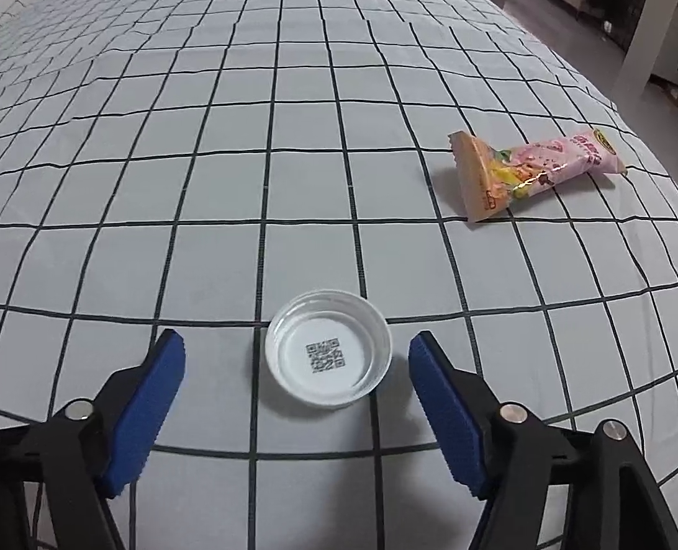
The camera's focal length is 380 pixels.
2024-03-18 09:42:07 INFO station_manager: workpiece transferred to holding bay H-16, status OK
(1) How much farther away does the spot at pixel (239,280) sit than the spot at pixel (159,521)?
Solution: 2.0 inches
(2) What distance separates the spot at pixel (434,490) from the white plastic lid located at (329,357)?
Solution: 2.3 inches
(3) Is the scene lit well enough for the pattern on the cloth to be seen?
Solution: Yes, the lighting is sufficient to make the dark grid lines on the cloth clearly visible.
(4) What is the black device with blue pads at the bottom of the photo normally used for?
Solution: It is normally used for grasping and holding objects.
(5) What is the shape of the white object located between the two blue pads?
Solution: The white object is round.
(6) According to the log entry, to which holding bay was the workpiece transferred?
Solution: Holding bay H-16
